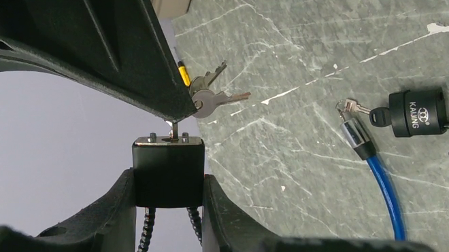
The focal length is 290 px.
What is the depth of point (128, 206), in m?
0.101
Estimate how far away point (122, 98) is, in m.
0.130
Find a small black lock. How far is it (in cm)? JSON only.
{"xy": [415, 113], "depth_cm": 34.1}
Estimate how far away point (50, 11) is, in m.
0.123
